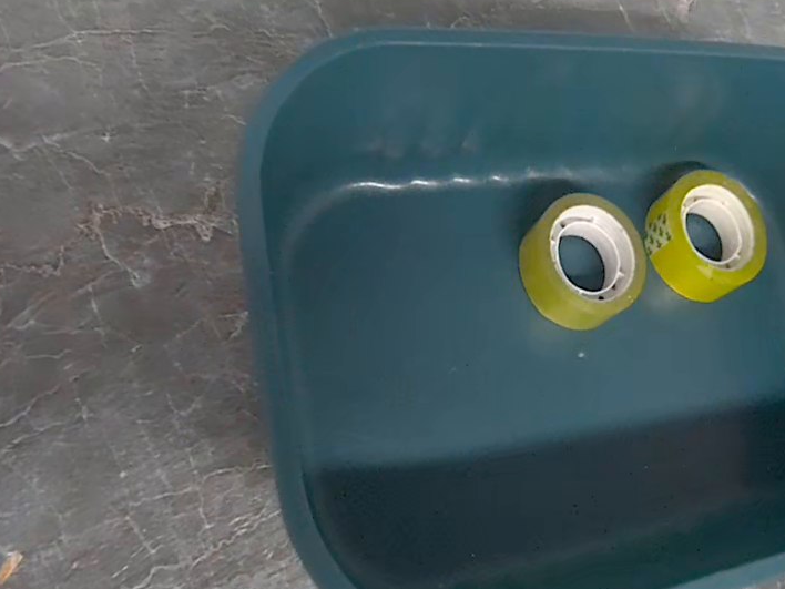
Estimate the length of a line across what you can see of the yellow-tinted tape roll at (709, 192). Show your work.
Actual size ≈ 4.7 cm
Edges: (676, 182), (734, 289)
Apparent size = √((734 - 676)² + (289 - 182)²) = 122 px
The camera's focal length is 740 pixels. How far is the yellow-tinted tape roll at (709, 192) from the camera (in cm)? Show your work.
Depth = focal length × actual size / apparent size = 740 × 4.7 / 122 = 28.5 cm
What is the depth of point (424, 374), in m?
0.259
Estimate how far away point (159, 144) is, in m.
0.249
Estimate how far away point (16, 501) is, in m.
0.208
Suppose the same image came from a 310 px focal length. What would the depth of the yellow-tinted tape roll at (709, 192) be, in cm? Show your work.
Depth = focal length × actual size / apparent size = 310 × 4.7 / 122 = 11.9 cm
